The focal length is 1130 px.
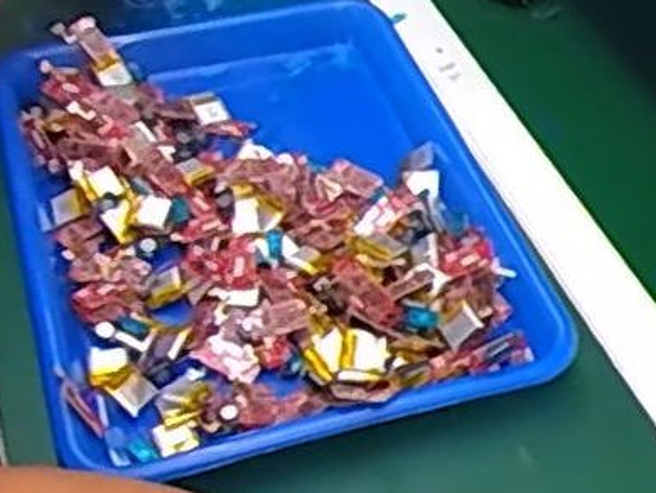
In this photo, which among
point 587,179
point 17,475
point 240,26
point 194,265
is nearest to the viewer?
point 17,475

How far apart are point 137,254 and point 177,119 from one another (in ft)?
0.352

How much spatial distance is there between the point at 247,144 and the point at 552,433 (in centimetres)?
25.4

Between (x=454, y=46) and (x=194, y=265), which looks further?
(x=454, y=46)

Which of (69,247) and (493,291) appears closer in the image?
(493,291)

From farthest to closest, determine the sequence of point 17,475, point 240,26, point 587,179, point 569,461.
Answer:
point 240,26 > point 587,179 > point 569,461 > point 17,475

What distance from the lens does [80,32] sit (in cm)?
69.7

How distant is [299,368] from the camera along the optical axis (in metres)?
0.546

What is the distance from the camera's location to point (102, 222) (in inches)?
23.92

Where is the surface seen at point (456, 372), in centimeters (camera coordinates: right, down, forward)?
(6.0, 5.9, 52.5)

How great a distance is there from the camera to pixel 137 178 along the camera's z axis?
0.623m

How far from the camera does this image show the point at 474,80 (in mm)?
733

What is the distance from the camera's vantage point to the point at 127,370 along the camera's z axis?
0.538 metres

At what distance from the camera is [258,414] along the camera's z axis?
525 millimetres

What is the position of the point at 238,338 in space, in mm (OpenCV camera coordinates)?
(-43, 45, 553)

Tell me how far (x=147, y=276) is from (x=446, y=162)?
180mm

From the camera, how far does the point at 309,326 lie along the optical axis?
1.812ft

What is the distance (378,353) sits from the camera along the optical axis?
0.536 meters

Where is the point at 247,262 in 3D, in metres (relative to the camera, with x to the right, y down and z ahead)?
(-0.041, 0.008, 0.583)

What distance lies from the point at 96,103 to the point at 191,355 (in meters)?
0.174

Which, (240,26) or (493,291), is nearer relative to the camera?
(493,291)

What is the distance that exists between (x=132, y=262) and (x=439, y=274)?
16.4 centimetres

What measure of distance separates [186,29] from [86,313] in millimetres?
232
